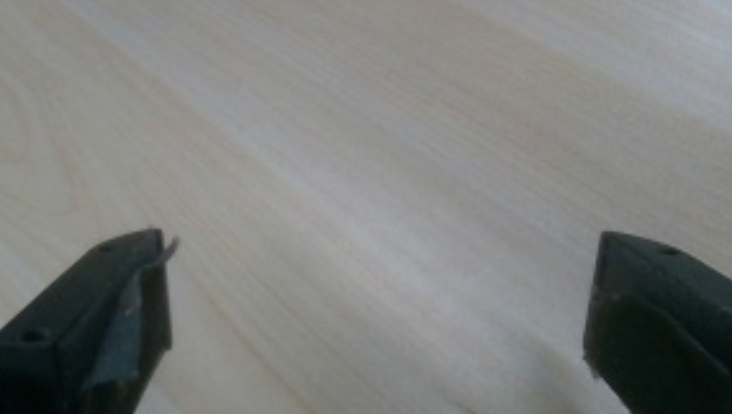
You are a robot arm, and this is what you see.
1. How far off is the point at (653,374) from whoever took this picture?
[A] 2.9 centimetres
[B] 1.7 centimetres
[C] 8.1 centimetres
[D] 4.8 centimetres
[C] 8.1 centimetres
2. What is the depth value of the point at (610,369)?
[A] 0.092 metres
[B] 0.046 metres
[A] 0.092 metres
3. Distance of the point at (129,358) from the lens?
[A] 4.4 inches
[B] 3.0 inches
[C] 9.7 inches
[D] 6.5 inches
[B] 3.0 inches
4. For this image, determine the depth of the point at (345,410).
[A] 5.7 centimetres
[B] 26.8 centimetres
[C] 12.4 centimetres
[C] 12.4 centimetres
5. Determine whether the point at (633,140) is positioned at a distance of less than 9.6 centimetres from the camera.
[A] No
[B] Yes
[A] No
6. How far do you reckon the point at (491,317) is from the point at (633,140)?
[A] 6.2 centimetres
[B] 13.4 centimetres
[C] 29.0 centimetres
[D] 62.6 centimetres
[A] 6.2 centimetres
